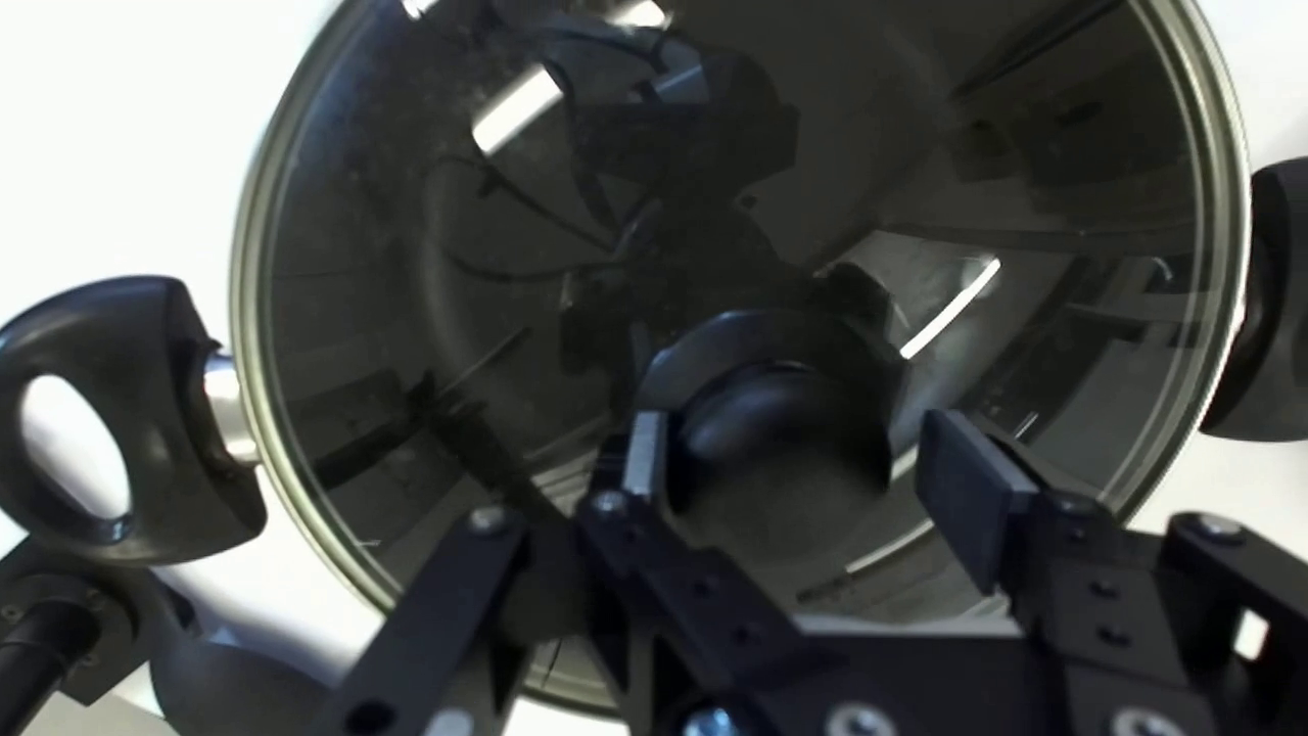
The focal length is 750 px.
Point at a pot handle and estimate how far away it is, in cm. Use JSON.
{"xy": [122, 429], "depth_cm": 20.1}
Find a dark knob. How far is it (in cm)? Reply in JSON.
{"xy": [783, 424], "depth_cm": 14.9}
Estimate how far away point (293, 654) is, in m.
0.363
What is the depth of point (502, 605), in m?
0.101
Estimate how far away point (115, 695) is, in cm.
36.5
